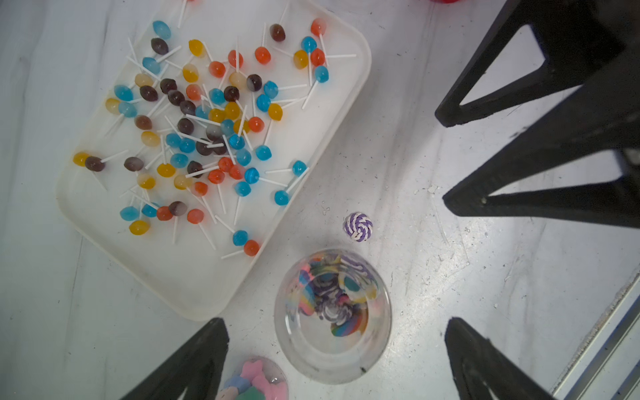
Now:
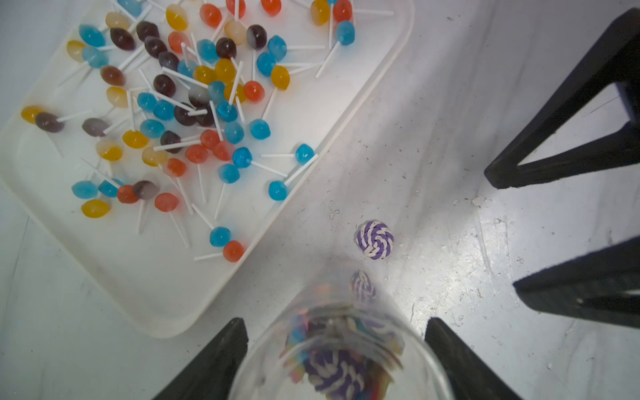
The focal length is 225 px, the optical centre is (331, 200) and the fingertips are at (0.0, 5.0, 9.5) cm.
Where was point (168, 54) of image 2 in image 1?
[187, 102]
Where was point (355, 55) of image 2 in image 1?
[330, 89]
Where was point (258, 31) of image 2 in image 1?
[255, 78]
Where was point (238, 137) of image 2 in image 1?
[247, 160]
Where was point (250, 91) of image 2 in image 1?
[253, 125]
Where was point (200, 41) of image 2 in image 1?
[211, 90]
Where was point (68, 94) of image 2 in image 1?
[107, 139]
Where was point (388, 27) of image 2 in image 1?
[353, 66]
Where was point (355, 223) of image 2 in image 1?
[342, 216]
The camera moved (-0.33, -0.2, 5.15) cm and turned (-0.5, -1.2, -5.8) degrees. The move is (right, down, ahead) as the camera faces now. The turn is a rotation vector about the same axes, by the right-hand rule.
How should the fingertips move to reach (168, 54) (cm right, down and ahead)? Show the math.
In image 1: (187, 102)
Lens distortion: small
Corrected for the turn = (187, 102) rotated by (0.5, 1.2, 5.8) degrees = (204, 87)
Parallax in x = 204 − 168 = 36 px
Pixels from centre = 204 − 331 = -127 px
Depth = (focal length × move right − pixels from centre × move ahead) ÷ parallax = (225 × (-0.33) − (-127) × 5.15) ÷ 36 = (-74.25 − (-654.05)) ÷ 36 = 579.8 ÷ 36 = 16.1 cm
Right of the camera ≈ -11.7 cm
Down from the camera ≈ -9.9 cm
From the fingertips = (right, down, depth) − fingertips = (-11.7, -9.9, 16.1) − (0.0, 5.0, 9.5) = (-11.7, -14.9, 6.6) cm
Between the fingers? no
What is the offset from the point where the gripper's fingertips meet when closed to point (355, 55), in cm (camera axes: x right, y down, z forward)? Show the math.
In image 1: (330, 89)
Lens distortion: small
Corrected for the turn = (330, 89) rotated by (0.5, 1.2, 5.8) degrees = (346, 87)
Parallax in y = 87 − 55 = 32 px
Pixels from centre = 87 − 200 = -113 px
Depth = (focal length × move down − pixels from centre × move ahead) ÷ parallax = (225 × (-0.2) − (-113) × 5.15) ÷ 32 = (-45 − (-581.95)) ÷ 32 = 536.95 ÷ 32 = 16.8 cm
Right of the camera ≈ 1.8 cm
Down from the camera ≈ -10.2 cm
From the fingertips = (right, down, depth) − fingertips = (1.8, -10.2, 16.8) − (0.0, 5.0, 9.5) = (1.8, -15.2, 7.3) cm
Between the fingers? no
